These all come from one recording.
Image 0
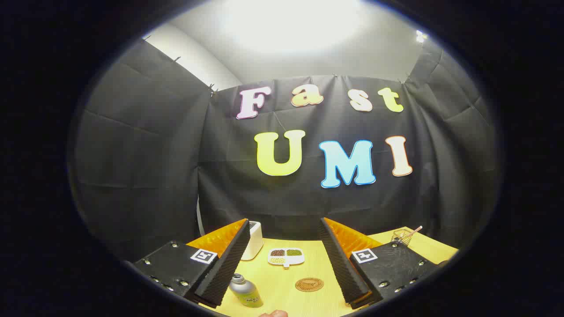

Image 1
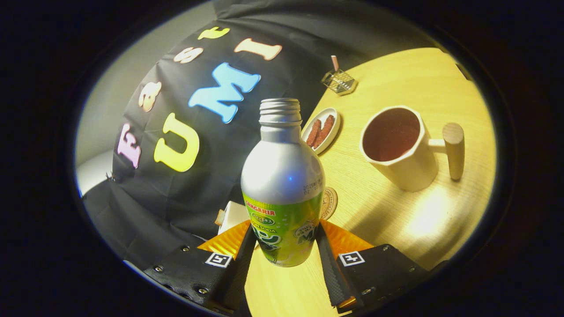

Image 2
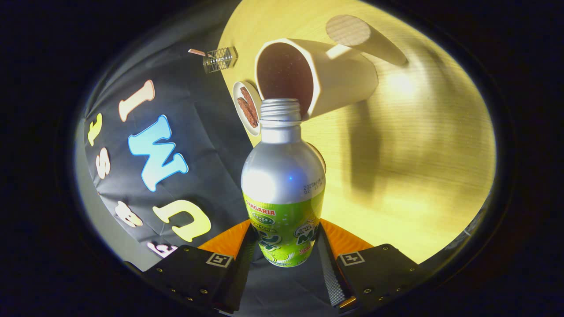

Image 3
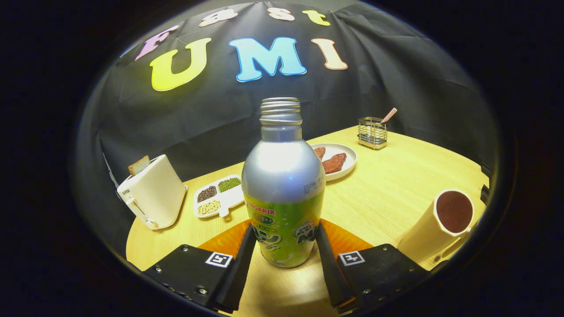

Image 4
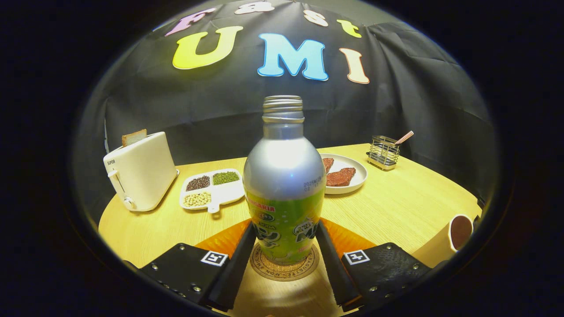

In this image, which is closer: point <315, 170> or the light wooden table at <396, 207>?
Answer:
point <315, 170>
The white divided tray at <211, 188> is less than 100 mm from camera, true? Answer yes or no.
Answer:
no
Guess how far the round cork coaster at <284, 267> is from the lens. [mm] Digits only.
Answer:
122
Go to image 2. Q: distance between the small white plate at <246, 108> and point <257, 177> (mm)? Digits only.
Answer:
413
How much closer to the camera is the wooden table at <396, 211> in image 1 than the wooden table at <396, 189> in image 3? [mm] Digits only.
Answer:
76
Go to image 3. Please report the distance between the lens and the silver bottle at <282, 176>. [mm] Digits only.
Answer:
82
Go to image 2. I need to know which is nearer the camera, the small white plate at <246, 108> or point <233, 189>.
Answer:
small white plate at <246, 108>
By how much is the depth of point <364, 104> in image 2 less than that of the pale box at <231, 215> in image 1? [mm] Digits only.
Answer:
265
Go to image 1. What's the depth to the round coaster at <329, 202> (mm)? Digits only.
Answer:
302
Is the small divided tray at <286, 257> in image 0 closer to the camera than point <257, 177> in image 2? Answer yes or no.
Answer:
no
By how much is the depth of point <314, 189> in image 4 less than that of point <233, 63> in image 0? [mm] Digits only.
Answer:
1553
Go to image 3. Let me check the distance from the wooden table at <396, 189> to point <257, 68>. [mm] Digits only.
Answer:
696
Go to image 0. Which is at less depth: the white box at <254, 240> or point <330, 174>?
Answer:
white box at <254, 240>
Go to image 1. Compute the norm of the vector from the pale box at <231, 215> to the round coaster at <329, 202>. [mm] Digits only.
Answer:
326
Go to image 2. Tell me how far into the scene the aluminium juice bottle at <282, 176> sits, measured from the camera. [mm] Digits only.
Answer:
83
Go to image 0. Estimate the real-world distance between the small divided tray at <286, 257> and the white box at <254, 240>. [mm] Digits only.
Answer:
163
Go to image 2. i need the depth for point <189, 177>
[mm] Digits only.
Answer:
608
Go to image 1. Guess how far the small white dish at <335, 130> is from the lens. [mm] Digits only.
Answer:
396
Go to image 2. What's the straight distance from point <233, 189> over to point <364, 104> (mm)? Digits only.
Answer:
714
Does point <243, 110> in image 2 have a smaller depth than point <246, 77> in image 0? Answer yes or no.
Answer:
yes
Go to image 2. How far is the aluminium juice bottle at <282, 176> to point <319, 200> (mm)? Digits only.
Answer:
38
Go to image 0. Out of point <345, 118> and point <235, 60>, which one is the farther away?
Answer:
point <235, 60>
